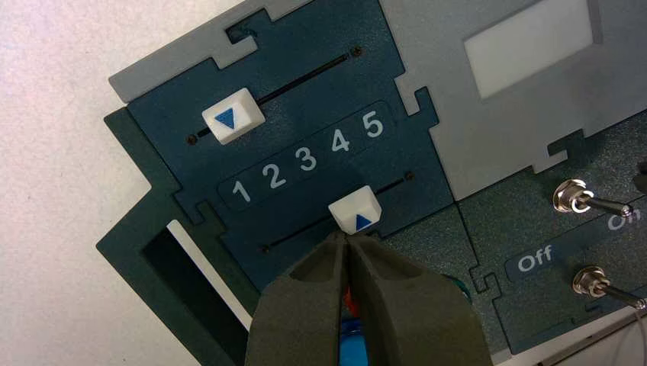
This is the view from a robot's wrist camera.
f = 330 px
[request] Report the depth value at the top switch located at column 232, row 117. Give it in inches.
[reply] Maybe 4.5 inches.
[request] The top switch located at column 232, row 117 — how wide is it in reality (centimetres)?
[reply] Something like 1.8 centimetres.
